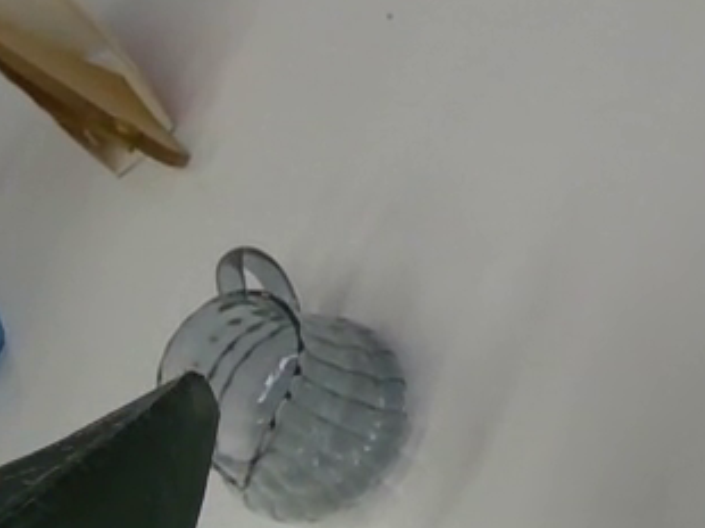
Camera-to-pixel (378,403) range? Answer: 17.5 inches
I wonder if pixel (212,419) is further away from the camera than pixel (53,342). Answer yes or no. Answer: No
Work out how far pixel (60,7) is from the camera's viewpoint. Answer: 24.4 inches
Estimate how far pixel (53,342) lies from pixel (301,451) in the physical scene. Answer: 10.2 inches
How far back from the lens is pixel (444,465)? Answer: 17.5 inches
